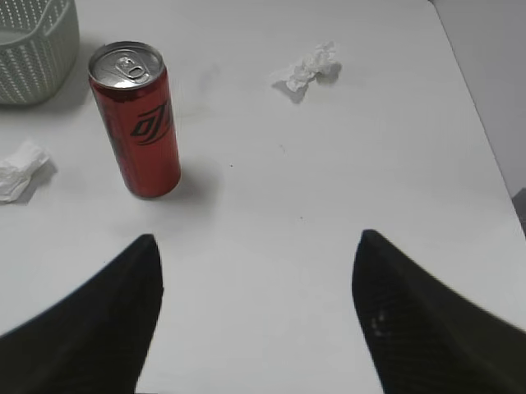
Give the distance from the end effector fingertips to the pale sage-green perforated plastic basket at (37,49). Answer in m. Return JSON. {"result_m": 0.397}
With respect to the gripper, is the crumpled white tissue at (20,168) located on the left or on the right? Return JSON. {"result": "left"}
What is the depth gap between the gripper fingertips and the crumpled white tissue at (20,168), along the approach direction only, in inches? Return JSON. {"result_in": 10.3}
